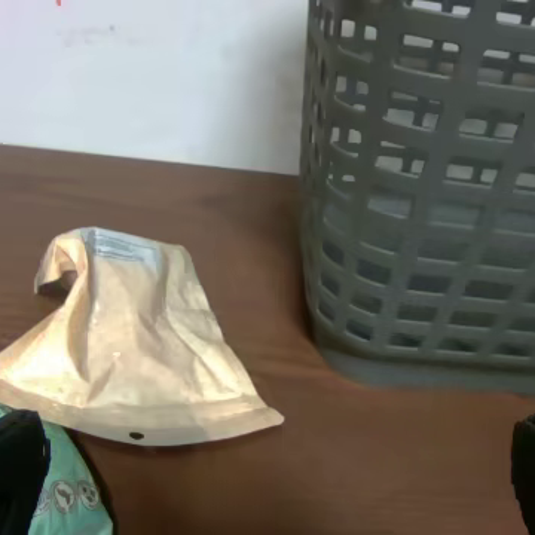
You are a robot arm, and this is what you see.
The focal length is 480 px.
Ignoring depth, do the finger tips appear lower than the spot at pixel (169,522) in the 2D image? No.
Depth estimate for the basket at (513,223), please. The camera depth at the basket at (513,223) is 24.9 centimeters.
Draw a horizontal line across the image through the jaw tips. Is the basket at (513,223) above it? Yes.
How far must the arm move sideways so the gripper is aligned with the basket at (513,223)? The lateral move that lines the hand up with the basket at (513,223) is 12.2 centimeters right.
